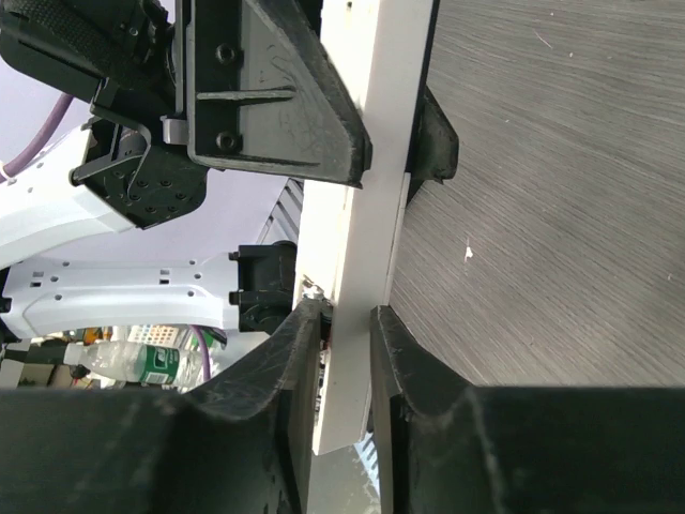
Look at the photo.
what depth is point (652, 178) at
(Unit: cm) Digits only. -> 30.8
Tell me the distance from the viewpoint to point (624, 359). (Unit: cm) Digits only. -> 29.5
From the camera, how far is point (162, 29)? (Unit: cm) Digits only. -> 23.6
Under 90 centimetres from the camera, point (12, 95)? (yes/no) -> yes
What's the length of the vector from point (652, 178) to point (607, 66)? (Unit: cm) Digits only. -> 10.6
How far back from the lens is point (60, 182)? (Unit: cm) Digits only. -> 29.2
